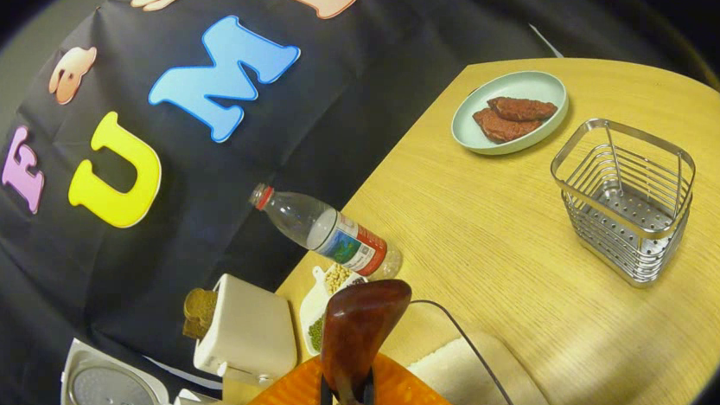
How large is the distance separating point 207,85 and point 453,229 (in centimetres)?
68.8

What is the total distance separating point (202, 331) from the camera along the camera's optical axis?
0.359m

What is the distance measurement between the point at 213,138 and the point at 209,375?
96.9 cm

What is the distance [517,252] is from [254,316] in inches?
16.08

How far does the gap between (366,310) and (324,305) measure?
37.5 centimetres

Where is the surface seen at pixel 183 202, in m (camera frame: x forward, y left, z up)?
(0.654, 0.482, 0.013)

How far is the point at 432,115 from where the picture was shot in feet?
2.004

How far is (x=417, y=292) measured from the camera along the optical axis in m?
0.322

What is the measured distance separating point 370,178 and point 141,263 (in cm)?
73.9

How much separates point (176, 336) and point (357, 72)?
1100mm

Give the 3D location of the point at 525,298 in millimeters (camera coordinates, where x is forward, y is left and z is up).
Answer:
(210, -157, -95)

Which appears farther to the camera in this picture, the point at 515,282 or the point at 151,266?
the point at 151,266

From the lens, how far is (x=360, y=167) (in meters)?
0.736

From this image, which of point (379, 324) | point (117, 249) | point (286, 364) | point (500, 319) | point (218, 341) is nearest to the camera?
point (379, 324)

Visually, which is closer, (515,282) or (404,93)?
(515,282)

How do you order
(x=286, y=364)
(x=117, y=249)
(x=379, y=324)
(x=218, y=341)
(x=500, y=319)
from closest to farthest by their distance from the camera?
1. (x=379, y=324)
2. (x=500, y=319)
3. (x=218, y=341)
4. (x=286, y=364)
5. (x=117, y=249)

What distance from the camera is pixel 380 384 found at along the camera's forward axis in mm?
92

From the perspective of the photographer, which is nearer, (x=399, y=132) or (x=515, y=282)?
(x=515, y=282)

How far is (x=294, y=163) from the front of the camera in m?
0.698

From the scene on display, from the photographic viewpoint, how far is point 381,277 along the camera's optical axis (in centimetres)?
36.1

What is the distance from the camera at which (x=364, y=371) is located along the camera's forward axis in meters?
0.092

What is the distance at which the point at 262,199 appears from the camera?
0.301 meters

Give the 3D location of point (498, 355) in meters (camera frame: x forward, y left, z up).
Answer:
(0.182, -0.122, -0.142)
